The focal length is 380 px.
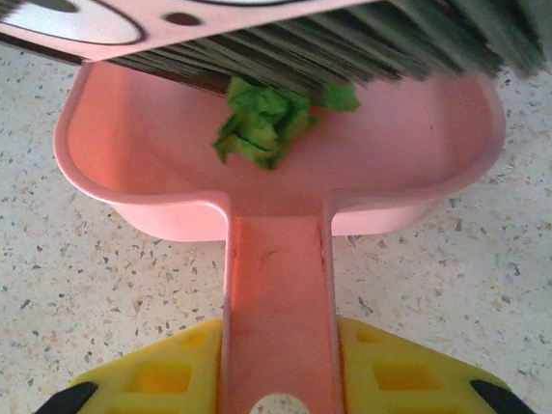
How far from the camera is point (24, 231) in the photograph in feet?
0.515

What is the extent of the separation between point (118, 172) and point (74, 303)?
54mm

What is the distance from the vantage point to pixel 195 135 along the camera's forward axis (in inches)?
5.93

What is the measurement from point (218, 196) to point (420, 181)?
0.261 ft

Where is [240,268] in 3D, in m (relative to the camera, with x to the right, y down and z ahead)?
(-0.009, 0.015, 0.092)

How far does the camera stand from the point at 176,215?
0.104 m

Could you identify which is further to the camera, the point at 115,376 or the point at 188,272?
the point at 188,272

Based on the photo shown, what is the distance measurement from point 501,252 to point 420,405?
8.7cm

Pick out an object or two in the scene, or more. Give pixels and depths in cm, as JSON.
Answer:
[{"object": "pink dustpan", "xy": [150, 160], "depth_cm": 14.6}]

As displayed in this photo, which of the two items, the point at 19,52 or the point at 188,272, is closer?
the point at 188,272

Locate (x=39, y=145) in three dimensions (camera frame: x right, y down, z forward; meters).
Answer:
(-0.108, -0.028, 0.170)

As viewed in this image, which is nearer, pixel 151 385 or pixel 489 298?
pixel 151 385

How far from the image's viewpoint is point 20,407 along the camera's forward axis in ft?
0.439

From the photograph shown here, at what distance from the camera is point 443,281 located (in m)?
0.127

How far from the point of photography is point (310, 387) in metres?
0.077

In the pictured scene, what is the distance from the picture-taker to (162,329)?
136 mm

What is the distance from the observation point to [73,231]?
15.4 centimetres

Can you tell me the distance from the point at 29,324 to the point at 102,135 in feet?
0.257
